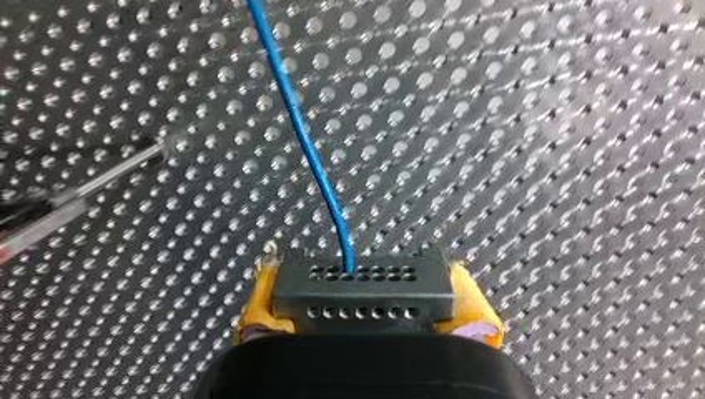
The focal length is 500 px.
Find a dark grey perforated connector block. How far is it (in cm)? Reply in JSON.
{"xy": [389, 298], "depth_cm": 11.2}
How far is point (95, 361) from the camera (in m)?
0.416
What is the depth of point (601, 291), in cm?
34.3
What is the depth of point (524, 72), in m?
0.292
